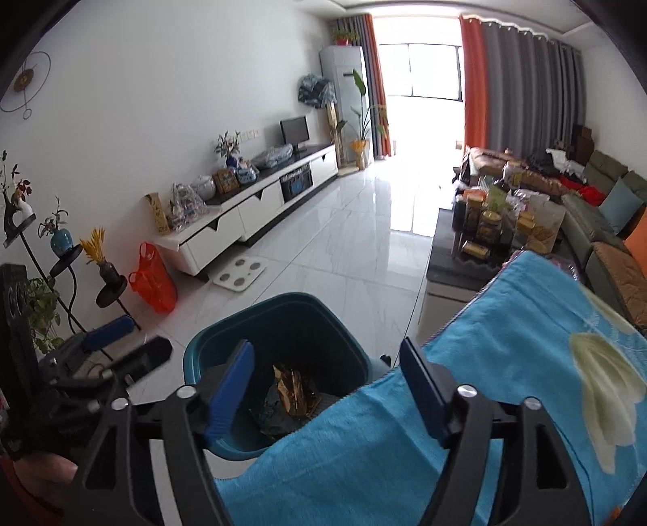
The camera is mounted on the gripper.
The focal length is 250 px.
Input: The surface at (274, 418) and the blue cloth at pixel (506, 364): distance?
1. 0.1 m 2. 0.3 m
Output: 2.
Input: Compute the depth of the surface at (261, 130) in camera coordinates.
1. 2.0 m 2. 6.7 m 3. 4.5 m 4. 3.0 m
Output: 1.
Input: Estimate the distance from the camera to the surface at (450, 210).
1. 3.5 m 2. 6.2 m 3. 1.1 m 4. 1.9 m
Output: 3.
